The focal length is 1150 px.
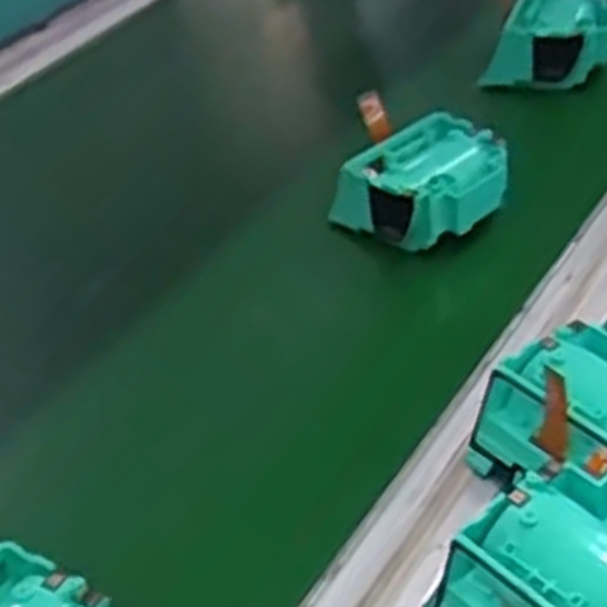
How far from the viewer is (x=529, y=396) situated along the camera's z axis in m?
0.444

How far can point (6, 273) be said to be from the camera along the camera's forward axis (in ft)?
2.948

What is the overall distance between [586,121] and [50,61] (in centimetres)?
36.7

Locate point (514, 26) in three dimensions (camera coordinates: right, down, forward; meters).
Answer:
(0.130, -0.169, 0.708)

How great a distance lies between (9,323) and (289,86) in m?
0.294

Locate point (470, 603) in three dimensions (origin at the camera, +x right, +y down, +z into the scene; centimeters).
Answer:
(5.7, 10.2, 38.2)

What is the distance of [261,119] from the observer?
3.013 feet

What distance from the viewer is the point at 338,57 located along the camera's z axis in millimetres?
982

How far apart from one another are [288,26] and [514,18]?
13.36 inches

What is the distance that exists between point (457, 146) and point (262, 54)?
1.380 feet

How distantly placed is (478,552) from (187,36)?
63.5cm

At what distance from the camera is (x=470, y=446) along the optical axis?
0.460 metres

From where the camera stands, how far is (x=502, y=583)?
368 millimetres

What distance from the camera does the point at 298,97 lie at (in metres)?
0.967

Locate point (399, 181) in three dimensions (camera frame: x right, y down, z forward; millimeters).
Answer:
(49, -61, 583)

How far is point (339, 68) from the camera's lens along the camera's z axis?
0.980m

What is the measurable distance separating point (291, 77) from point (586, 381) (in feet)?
1.952

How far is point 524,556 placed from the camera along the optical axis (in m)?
0.370
